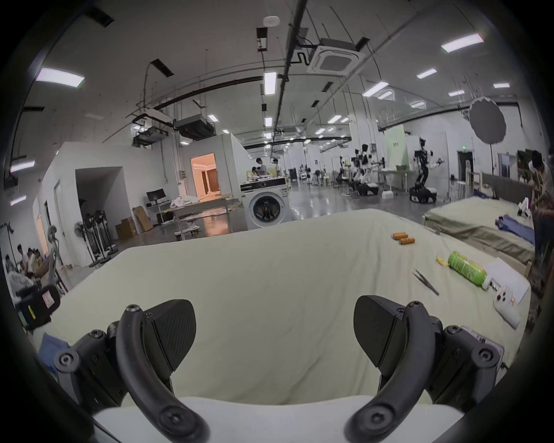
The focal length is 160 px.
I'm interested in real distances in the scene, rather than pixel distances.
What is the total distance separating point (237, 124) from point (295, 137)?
3317 millimetres

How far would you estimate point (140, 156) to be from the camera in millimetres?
4364

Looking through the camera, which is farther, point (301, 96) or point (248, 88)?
point (301, 96)

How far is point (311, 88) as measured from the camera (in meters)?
6.29

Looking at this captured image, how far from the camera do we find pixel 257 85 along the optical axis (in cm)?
566.3

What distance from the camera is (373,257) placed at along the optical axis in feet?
1.62

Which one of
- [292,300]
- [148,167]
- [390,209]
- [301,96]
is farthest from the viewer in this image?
[301,96]

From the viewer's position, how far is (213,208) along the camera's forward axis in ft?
6.70

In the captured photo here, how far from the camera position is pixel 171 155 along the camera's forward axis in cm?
543.9

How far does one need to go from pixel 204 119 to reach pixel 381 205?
6.29 m

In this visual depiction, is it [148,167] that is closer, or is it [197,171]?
[148,167]

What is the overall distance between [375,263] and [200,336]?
541mm

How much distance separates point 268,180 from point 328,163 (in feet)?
21.51

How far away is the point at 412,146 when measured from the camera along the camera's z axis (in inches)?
134.89

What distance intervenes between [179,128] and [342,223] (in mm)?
6356

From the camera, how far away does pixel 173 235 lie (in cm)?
344.6

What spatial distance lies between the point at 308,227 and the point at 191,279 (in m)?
0.64

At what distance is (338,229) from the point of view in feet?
2.64

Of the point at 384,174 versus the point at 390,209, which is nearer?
the point at 390,209

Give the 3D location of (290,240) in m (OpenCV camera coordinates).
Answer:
(0.064, 0.088, 0.770)

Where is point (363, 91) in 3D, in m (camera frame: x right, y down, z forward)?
(3.853, -5.809, 5.071)

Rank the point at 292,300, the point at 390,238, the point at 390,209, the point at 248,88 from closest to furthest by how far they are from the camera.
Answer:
1. the point at 292,300
2. the point at 390,238
3. the point at 390,209
4. the point at 248,88

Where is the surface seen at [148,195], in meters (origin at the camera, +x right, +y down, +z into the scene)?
(-4.525, -0.924, 4.553)
